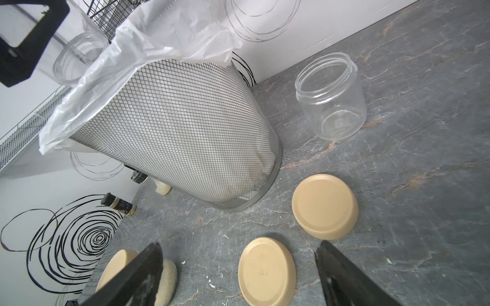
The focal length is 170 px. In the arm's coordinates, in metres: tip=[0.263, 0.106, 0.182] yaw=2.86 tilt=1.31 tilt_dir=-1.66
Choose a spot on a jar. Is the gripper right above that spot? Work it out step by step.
Jar: at (329, 88)
Going straight down, the gripper lands at: (332, 294)
Error right in the picture ≈ 0.092 m
Error up in the picture ≈ 0.180 m
Picture right, in the arm's axes = (cos(yaw), sin(yaw)) = (cos(2.86), sin(2.86)) = (-0.961, 0.278)
Picture up, in the arm's axes = (-sin(yaw), cos(yaw)) = (-0.278, -0.961)
Move = error right · picture right + error up · picture up = 0.092 · (-0.961, 0.278) + 0.180 · (-0.278, -0.961) = (-0.138, -0.147) m
New position = tip + move = (0.263, 0.106) + (-0.138, -0.147) = (0.125, -0.041) m
Distance to move = √((-0.138)² + (-0.147)²) = 0.202 m
Lined up (within 0.02 m)? 0.202 ≥ 0.02, so no
